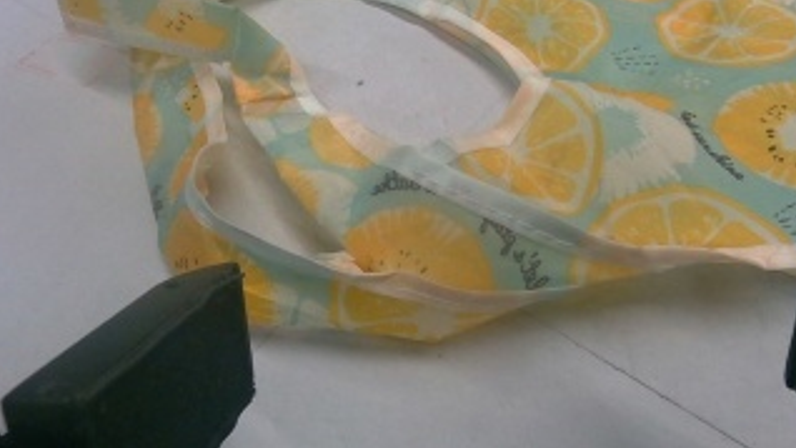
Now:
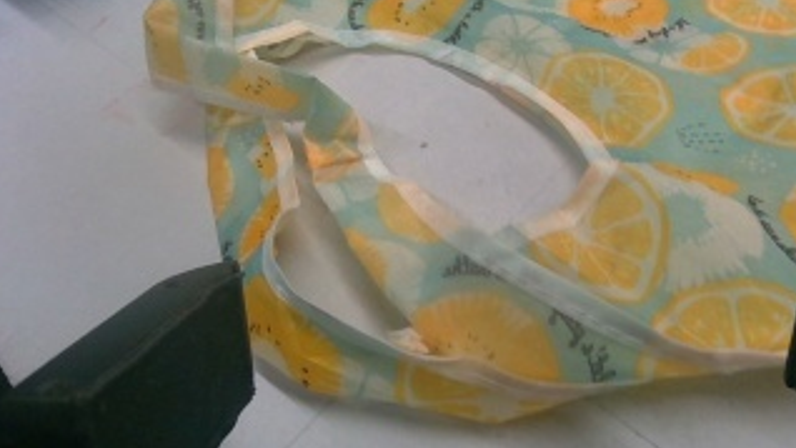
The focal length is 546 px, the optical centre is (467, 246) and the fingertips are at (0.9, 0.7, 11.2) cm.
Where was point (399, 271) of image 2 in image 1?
[330, 196]
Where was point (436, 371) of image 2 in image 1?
[369, 289]
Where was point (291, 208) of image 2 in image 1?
[218, 143]
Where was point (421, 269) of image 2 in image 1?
[352, 191]
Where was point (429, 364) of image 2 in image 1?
[361, 281]
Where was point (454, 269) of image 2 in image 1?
[383, 186]
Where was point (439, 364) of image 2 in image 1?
[371, 280]
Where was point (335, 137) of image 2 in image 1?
[264, 73]
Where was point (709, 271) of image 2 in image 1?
[642, 179]
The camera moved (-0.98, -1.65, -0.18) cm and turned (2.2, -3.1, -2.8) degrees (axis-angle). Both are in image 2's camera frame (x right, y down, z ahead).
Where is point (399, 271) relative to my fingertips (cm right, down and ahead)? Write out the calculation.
Match in image 1: (330, 196)
Lens distortion: small
With the camera's turn undone = (330, 196) rotated by (-2.2, 3.1, 2.8) degrees = (363, 212)
Parallax in y = 212 − 271 = -59 px
Pixels from centre = 212 − 246 = -34 px
Depth = (focal length × move down − pixels from centre × move ahead) / parallax = (546 × (-1.65) − (-34) × (-0.18)) / (-59) = (-900.9 − 6.12) / (-59) = -907.02 / (-59) = 15.4 cm
Right of the camera = (x − centre x) × depth / focal length = (399 − 467) × 15.4 / 546 = -1.9 cm
Down from the camera = (y − centre y) × depth / focal length = (271 − 246) × 15.4 / 546 = 0.7 cm
Offset = (right, down, depth) − fingertips = (-1.9, 0.7, 15.4) − (0.9, 0.7, 11.2) = (-2.8, 0.0, 4.2) cm
Would closing now pinch that exact spot? no
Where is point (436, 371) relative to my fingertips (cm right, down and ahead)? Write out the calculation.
Match in image 1: (369, 289)
Lens distortion: small
With the camera's turn undone = (369, 289) rotated by (-2.2, 3.1, 2.8) degrees = (396, 306)
Parallax in y = 306 − 371 = -65 px
Pixels from centre = 306 − 246 = 60 px
Depth = (focal length × move down − pixels from centre × move ahead) / parallax = (546 × (-1.65) − 60 × (-0.18)) / (-65) = (-900.9 − (-10.8)) / (-65) = -890.1 / (-65) = 13.7 cm
Right of the camera = (x − centre x) × depth / focal length = (436 − 467) × 13.7 / 546 = -0.8 cm
Down from the camera = (y − centre y) × depth / focal length = (371 − 246) × 13.7 / 546 = 3.1 cm
Offset = (right, down, depth) − fingertips = (-0.8, 3.1, 13.7) − (0.9, 0.7, 11.2) = (-1.7, 2.4, 2.5) cm
Would closing now pinch that exact spot? no
